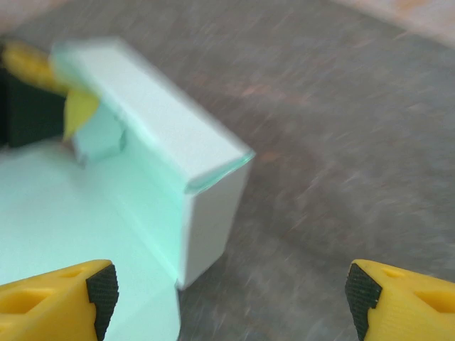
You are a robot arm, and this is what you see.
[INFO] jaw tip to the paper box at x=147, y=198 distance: 0.159 m
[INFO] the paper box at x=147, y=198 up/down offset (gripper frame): 0.054 m down
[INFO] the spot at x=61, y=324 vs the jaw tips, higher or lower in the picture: lower
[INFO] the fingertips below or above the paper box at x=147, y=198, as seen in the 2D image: below
